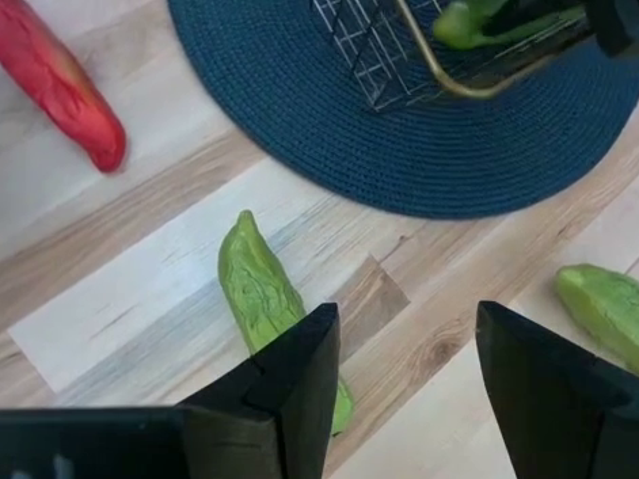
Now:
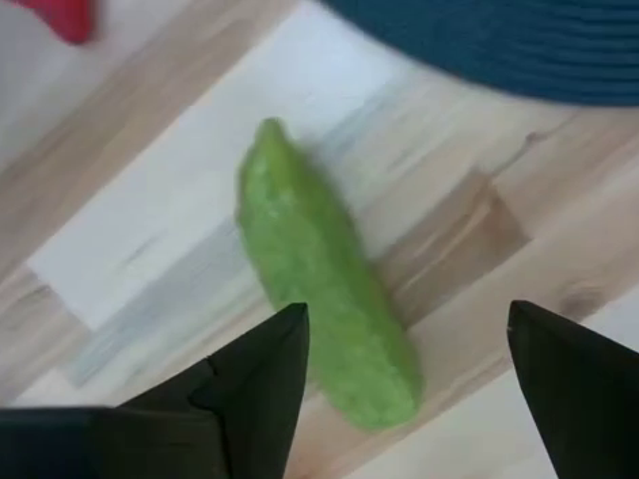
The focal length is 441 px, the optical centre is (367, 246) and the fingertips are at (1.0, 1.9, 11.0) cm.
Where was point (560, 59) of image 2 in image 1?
[415, 191]
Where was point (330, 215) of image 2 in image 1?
[283, 279]
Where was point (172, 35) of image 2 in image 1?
[174, 172]
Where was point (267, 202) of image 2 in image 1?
[243, 265]
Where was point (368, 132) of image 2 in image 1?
[300, 234]
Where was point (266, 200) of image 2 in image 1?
[242, 263]
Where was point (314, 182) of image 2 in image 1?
[271, 255]
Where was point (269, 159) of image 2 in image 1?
[246, 233]
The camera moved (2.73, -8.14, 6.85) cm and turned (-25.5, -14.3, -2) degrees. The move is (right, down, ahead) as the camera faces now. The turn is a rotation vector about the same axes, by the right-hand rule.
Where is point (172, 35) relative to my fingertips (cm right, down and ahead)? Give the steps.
Match in image 1: (174, 172)
Lens distortion: small
Corrected for the turn = (174, 172) rotated by (25.5, 14.3, 2) degrees = (278, -53)
Shift in x = 278 - 172 = 106 px
Pixels from centre = 278 - 367 = -89 px
Depth = (focal length * move right - pixels from centre * move ahead) / shift = (441 * 2.73 - (-89) * 6.85) / 106 = (1203.93 - (-609.65)) / 106 = 1813.58 / 106 = 17.1 cm
Right of the camera = (x - centre x) * depth / focal length = (172 - 367) * 17.1 / 441 = -7.6 cm
Down from the camera = (y - centre y) * depth / focal length = (35 - 246) * 17.1 / 441 = -8.2 cm
Offset = (right, down, depth) - fingertips = (-7.6, -8.2, 17.1) - (1.0, 1.9, 11.0) = (-8.6, -10.1, 6.1) cm
Between the fingers? no
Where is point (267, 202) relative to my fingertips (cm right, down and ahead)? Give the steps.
Match in image 1: (243, 265)
Lens distortion: small
Corrected for the turn = (243, 265) rotated by (25.5, 14.3, 2) degrees = (355, 58)
Shift in y = 58 - 202 = -144 px
Pixels from centre = 58 - 246 = -188 px
Depth = (focal length * move down - pixels from centre * move ahead) / shift = (441 * (-8.14) - (-188) * 6.85) / (-144) = (-3589.74 - (-1287.8)) / (-144) = -2301.94 / (-144) = 16.0 cm
Right of the camera = (x - centre x) * depth / focal length = (267 - 367) * 16.0 / 441 = -3.6 cm
Down from the camera = (y - centre y) * depth / focal length = (202 - 246) * 16.0 / 441 = -1.6 cm
Offset = (right, down, depth) - fingertips = (-3.6, -1.6, 16.0) - (1.0, 1.9, 11.0) = (-4.6, -3.5, 5.0) cm
Between the fingers? no
